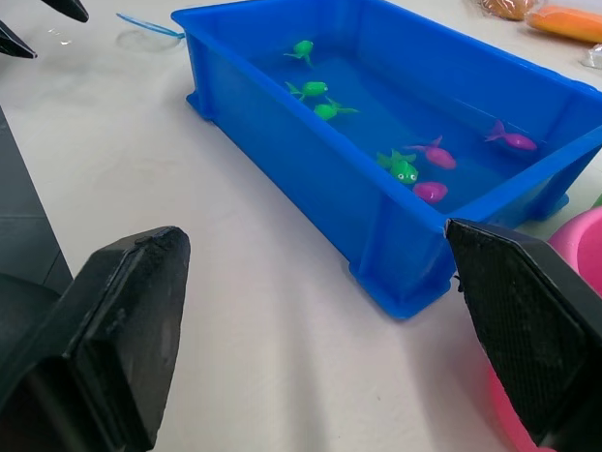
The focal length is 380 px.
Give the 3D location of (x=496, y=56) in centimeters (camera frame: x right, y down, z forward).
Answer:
(14.9, -12.9, 28.6)

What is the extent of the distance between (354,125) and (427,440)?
0.24 meters

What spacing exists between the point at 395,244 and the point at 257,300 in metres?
0.09

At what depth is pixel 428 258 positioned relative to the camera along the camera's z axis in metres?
0.18

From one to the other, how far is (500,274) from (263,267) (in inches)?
7.10

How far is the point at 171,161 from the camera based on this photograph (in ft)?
1.00

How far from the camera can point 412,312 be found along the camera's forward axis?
207mm

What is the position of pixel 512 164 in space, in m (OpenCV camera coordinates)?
(0.164, -0.048, 0.293)

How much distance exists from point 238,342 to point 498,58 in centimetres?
27.6

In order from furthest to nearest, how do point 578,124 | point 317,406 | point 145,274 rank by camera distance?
point 578,124, point 317,406, point 145,274

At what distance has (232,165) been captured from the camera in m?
0.30

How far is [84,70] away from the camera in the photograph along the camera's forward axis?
402 millimetres

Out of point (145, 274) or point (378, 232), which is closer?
point (145, 274)

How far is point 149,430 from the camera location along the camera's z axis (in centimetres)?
6.6

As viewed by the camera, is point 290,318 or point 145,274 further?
point 290,318

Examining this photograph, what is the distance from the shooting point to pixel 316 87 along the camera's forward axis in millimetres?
352

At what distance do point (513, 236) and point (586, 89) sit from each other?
253mm

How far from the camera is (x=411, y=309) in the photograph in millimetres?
209

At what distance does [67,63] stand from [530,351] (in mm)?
495

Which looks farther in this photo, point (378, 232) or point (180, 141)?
point (180, 141)

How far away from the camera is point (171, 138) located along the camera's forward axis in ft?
1.06

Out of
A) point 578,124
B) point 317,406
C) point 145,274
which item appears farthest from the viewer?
point 578,124

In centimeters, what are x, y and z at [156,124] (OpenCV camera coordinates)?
(-13.0, -9.1, 33.7)
